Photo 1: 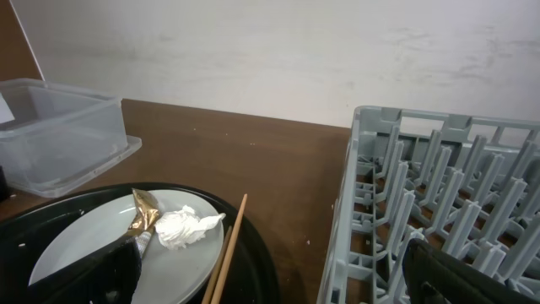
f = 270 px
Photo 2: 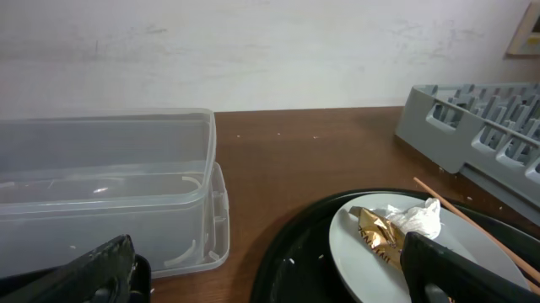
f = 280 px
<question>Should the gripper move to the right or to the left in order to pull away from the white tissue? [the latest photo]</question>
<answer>left</answer>
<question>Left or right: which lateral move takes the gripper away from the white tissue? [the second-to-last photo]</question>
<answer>right</answer>
